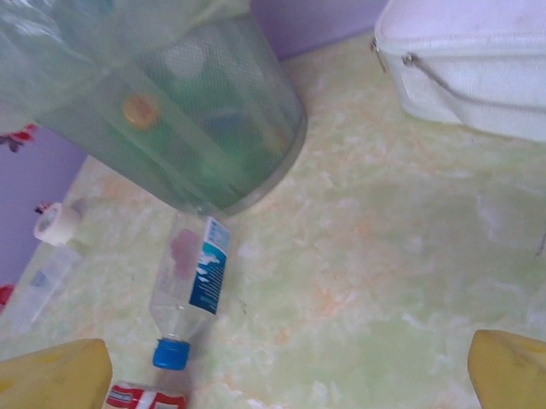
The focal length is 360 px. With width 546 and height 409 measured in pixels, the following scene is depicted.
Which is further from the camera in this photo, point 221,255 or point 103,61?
point 221,255

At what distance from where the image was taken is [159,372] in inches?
14.19

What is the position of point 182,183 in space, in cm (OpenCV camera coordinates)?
(-9.3, -2.2, 37.3)

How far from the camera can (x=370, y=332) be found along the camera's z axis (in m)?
0.273

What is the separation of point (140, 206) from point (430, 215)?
1.334 ft

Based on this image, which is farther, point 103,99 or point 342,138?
point 342,138

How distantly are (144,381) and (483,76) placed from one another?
41.0 centimetres

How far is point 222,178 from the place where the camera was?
0.373m

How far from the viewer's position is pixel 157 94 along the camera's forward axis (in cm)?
28.9

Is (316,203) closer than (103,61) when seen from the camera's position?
No

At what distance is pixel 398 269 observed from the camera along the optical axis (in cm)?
28.7

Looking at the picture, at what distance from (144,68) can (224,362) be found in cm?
25.7

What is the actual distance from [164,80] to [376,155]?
0.207 m

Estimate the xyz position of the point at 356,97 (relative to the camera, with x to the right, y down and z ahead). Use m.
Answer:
(0.096, -0.124, 0.416)

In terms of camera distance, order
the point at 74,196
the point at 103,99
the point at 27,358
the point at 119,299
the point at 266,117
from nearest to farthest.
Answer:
the point at 27,358 → the point at 103,99 → the point at 266,117 → the point at 119,299 → the point at 74,196

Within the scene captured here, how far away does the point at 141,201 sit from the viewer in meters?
0.544

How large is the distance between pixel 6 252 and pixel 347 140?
663 millimetres

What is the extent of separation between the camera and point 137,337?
402 millimetres

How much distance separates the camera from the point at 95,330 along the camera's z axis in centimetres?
44.7

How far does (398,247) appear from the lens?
29.6cm

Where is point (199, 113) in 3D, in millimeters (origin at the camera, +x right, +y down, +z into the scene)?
(-64, -79, 315)

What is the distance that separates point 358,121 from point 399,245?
15.9cm

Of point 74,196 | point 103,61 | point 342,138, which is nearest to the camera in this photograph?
point 103,61
